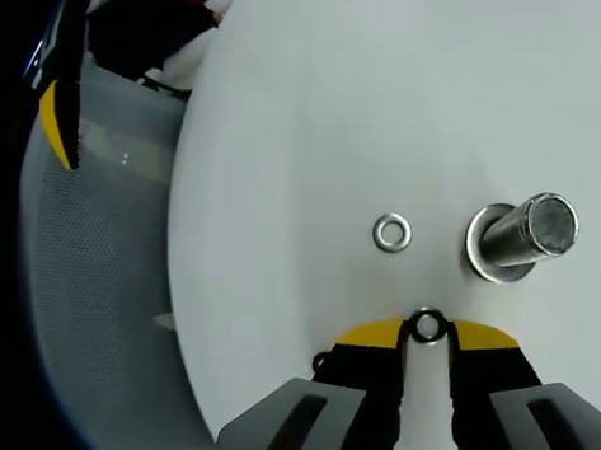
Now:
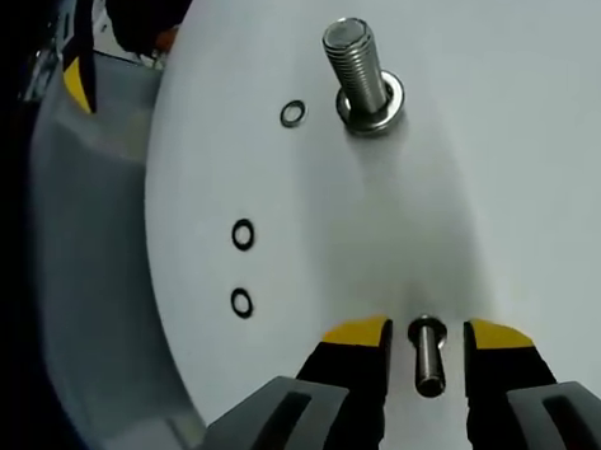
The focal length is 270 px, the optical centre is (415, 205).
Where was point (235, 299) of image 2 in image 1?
hidden
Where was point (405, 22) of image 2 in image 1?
[517, 121]
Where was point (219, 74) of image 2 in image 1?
[268, 139]
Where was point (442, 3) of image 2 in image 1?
[550, 98]
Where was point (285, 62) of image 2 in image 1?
[369, 150]
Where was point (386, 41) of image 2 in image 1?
[500, 147]
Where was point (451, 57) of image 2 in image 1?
[566, 180]
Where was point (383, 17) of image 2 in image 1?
[490, 108]
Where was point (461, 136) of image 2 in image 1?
[574, 279]
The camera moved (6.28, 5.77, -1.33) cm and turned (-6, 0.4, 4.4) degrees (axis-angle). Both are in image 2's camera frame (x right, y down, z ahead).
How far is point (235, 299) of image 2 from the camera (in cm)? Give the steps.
Same point in image 1: hidden, so can't triangulate
Estimated depth ≈ 13.2 cm
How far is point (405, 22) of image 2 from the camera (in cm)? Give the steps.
Same point in image 1: (517, 121)
Lens distortion: too large to triangulate
Estimated depth ≈ 15.8 cm
